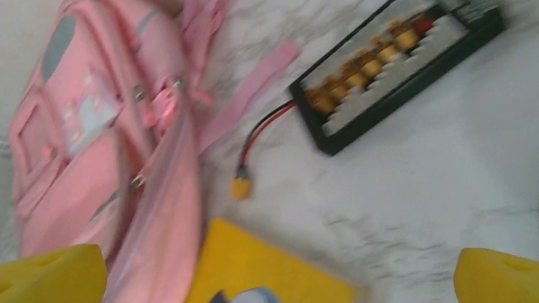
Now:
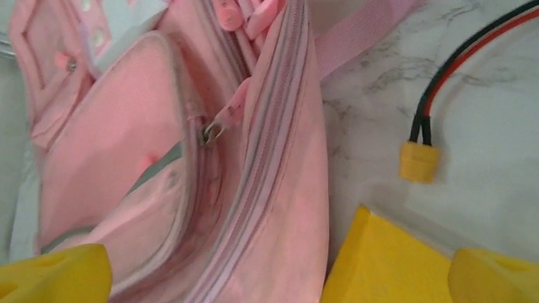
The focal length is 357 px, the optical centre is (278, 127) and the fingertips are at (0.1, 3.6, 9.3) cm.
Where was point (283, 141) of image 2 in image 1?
[167, 180]
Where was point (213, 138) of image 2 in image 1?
[137, 186]
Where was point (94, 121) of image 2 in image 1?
[66, 188]
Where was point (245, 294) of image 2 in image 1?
[144, 262]
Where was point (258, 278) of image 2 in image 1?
[151, 253]
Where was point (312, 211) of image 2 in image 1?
[188, 220]
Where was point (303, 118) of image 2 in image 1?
[180, 169]
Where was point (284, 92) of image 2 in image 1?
[170, 157]
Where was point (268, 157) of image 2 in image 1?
[158, 188]
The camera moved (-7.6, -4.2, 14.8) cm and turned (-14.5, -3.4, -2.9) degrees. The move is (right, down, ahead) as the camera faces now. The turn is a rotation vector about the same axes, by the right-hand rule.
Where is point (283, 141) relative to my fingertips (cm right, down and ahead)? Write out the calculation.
In image 1: (167, 180)
Lens distortion: small
Corrected for the turn = (167, 180) rotated by (14.5, 3.4, 2.9) degrees = (190, 84)
Shift in x = 190 − 283 = -93 px
Pixels from centre = 190 − 278 = -88 px
Depth = (focal length × move right − pixels from centre × move ahead) ÷ shift = (357 × (-7.6) − (-88) × 14.8) ÷ (-93) = (-2713.2 − (-1302.4)) ÷ (-93) = -1410.8 ÷ (-93) = 15.2 cm
Right of the camera = (x − centre x) × depth ÷ focal length = (283 − 278) × 15.2 ÷ 357 = 0.2 cm
Down from the camera = (y − centre y) × depth ÷ focal length = (141 − 127) × 15.2 ÷ 357 = 0.6 cm
From the fingertips = (right, down, depth) − fingertips = (0.2, 0.6, 15.2) − (0.1, 3.6, 9.3) = (0.1, -3.0, 5.9) cm
If I closed now, would that point be between the fingertips? no
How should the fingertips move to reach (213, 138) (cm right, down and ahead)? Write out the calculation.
In image 1: (137, 186)
Lens distortion: small
Corrected for the turn = (137, 186) rotated by (14.5, 3.4, 2.9) degrees = (161, 88)
Shift in x = 161 − 213 = -52 px
Pixels from centre = 161 − 278 = -117 px
Depth = (focal length × move right − pixels from centre × move ahead) ÷ shift = (357 × (-7.6) − (-117) × 14.8) ÷ (-52) = (-2713.2 − (-1731.6)) ÷ (-52) = -981.6 ÷ (-52) = 18.9 cm
Right of the camera = (x − centre x) × depth ÷ focal length = (213 − 278) × 18.9 ÷ 357 = -3.4 cm
Down from the camera = (y − centre y) × depth ÷ focal length = (138 − 127) × 18.9 ÷ 357 = 0.6 cm
From the fingertips = (right, down, depth) − fingertips = (-3.4, 0.6, 18.9) − (0.1, 3.6, 9.3) = (-3.5, -3.0, 9.6) cm
If I closed now, would that point be between the fingertips? no
